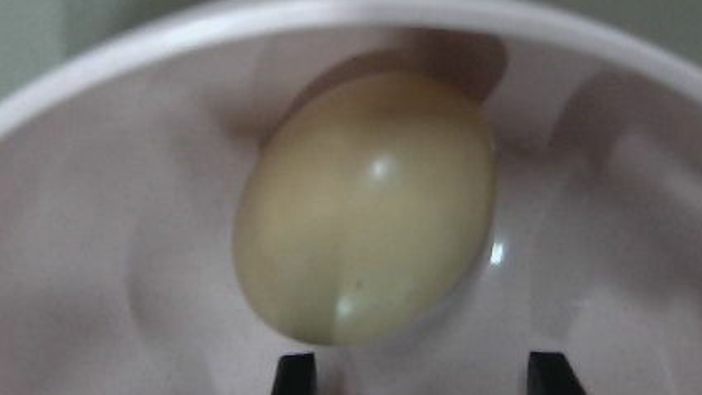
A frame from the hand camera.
[INFO] required jaw opening for the egg at 365,214: 0.046 metres
